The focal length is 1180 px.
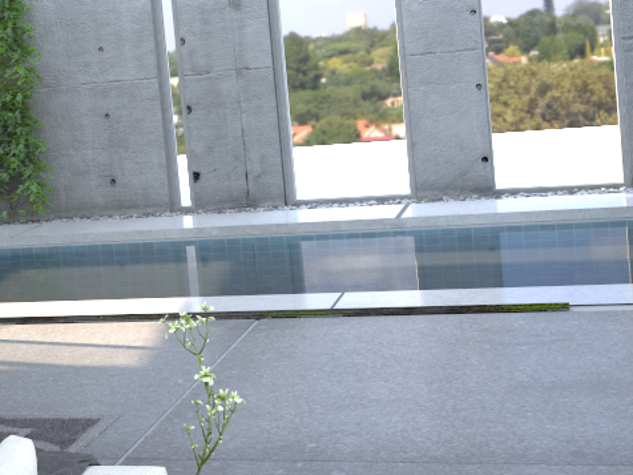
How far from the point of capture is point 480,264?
25.7 ft

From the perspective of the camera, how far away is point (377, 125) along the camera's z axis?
1051 centimetres

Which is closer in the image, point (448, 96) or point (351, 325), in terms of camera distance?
point (351, 325)

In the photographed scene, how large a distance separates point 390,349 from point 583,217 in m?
4.03

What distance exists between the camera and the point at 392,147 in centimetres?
1052

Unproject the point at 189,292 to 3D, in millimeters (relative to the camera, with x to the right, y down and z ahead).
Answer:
(-821, 353, 7639)

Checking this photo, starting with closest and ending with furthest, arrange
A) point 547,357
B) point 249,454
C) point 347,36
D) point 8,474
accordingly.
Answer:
1. point 8,474
2. point 249,454
3. point 547,357
4. point 347,36

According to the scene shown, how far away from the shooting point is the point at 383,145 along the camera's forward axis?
34.6 ft

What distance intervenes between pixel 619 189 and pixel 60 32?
517 cm

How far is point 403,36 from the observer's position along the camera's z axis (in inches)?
405

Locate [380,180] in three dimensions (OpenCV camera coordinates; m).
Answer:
(0.57, -0.51, 10.60)

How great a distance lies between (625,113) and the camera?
1007cm

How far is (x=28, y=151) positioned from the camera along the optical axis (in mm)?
10935

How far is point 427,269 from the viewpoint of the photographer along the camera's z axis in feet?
25.6

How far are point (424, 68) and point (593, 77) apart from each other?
1.39 meters

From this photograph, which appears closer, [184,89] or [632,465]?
[632,465]

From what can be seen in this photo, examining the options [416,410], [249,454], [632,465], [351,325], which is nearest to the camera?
[632,465]

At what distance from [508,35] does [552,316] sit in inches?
182

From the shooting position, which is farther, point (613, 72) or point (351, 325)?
point (613, 72)

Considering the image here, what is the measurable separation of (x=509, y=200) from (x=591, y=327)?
14.0 feet

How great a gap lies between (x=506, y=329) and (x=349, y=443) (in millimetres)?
1706

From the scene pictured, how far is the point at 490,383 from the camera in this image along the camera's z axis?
5033 mm

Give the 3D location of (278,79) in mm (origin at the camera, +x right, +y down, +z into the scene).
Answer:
(-337, -1421, 10564)
